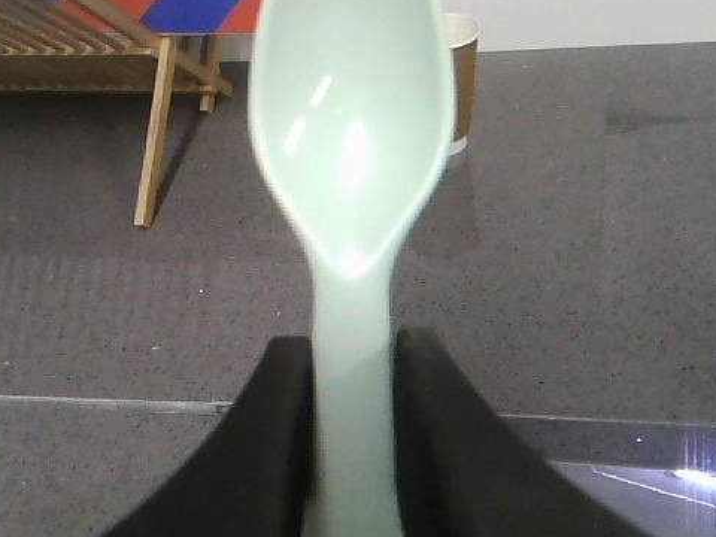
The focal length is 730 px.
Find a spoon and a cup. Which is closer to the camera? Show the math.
Spoon: at (351, 73), depth ≈ 13.8 cm
Cup: at (463, 29), depth ≈ 74.5 cm
Depths: 13.8 < 74.5
Closer: spoon
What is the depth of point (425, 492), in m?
0.089
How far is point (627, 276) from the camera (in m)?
0.604
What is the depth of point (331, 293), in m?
0.115
